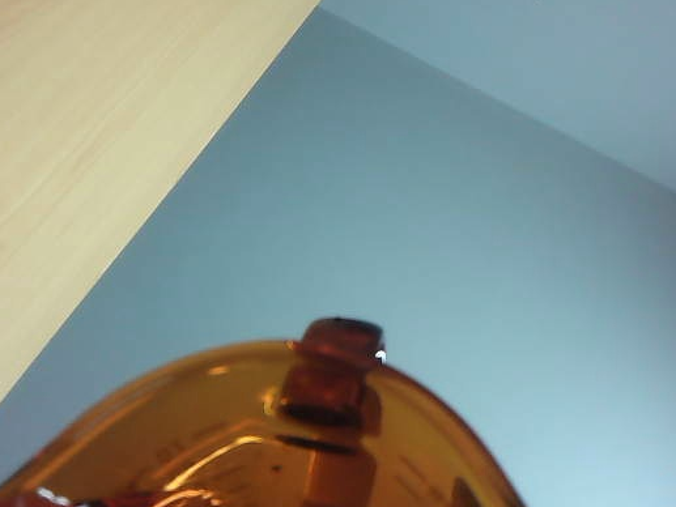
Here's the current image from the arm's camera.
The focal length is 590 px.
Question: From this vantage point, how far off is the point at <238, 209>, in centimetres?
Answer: Roughly 191.7 centimetres

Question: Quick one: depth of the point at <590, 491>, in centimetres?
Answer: Roughly 166.2 centimetres

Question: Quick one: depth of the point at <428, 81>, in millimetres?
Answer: Roughly 2373 millimetres

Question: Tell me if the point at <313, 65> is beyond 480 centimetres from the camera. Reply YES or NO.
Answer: NO

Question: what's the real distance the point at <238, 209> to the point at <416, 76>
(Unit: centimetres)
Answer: Roughly 96.7 centimetres

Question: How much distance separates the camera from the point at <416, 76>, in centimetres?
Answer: Roughly 238.1 centimetres

